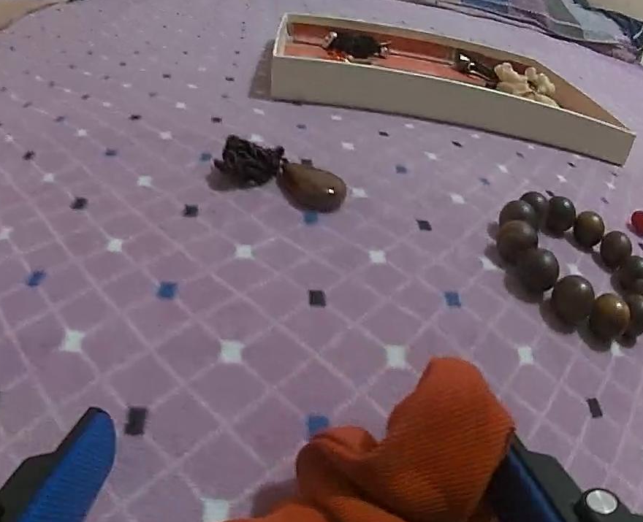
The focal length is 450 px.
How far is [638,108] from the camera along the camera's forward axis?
62.6 cm

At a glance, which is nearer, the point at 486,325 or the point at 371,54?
the point at 486,325

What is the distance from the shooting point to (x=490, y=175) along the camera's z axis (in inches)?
10.66

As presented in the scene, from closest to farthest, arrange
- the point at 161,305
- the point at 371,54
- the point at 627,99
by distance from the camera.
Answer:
the point at 161,305
the point at 371,54
the point at 627,99

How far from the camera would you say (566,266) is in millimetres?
206

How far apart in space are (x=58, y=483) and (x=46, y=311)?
0.275 feet

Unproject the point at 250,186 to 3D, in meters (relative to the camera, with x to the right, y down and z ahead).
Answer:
(-0.034, -0.037, 0.217)

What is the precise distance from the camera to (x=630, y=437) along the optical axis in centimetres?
13.5

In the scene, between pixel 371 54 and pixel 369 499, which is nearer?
pixel 369 499

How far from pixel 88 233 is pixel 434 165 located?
0.641 ft

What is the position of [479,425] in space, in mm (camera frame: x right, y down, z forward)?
(33, 34, 85)

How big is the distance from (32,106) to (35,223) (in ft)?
0.587

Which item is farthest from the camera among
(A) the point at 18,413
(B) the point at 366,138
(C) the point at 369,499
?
(B) the point at 366,138

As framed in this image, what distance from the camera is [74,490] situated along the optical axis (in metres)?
0.079

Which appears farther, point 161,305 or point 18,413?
point 161,305

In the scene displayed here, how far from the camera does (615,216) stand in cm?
26.3

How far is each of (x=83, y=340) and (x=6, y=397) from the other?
0.033 m

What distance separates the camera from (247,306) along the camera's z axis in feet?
0.511

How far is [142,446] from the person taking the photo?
0.112 metres

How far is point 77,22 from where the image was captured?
22.44 inches

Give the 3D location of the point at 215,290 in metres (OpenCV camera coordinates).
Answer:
(-0.038, 0.010, 0.160)

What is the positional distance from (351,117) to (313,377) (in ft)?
0.727

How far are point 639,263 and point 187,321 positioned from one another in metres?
0.219
